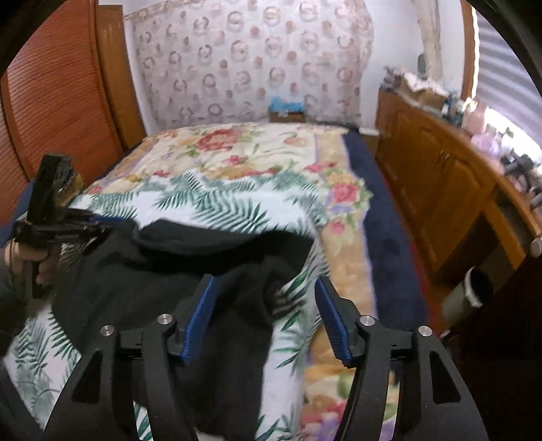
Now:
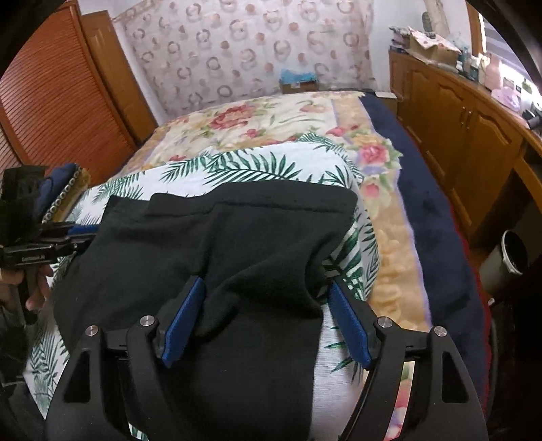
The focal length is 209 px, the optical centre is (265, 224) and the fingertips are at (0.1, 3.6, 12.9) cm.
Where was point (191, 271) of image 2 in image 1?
[176, 286]
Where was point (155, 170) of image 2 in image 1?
[149, 195]
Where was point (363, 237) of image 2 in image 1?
[316, 274]
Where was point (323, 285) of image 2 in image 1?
[275, 307]
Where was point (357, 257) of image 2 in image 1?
[302, 291]
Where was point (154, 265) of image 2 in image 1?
[146, 278]
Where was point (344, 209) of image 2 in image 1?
[301, 250]
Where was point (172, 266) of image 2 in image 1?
[161, 280]
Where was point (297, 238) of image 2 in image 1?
[260, 268]
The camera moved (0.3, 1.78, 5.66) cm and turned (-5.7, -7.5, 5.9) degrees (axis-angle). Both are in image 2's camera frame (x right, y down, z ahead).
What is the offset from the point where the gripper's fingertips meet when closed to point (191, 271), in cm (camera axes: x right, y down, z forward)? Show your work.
Same point in image 1: (176, 286)
Lens distortion: too large to triangulate
Estimated depth ≈ 12.3 cm
Right of the camera ≈ -4.6 cm
Down from the camera ≈ 2.9 cm
Offset = (right, down, depth) - fingertips = (-4.6, 2.9, 12.3) - (0.1, 3.6, 12.9) = (-4.7, -0.7, -0.6) cm
Between the fingers? maybe
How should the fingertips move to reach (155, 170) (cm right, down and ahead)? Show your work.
Same point in image 1: (149, 195)
Lens distortion: too large to triangulate
Estimated depth ≈ 28.2 cm
Right of the camera ≈ -16.8 cm
Down from the camera ≈ -8.3 cm
Offset = (right, down, depth) - fingertips = (-16.8, -8.3, 28.2) - (0.1, 3.6, 12.9) = (-16.9, -11.9, 15.3) cm
Between the fingers? no
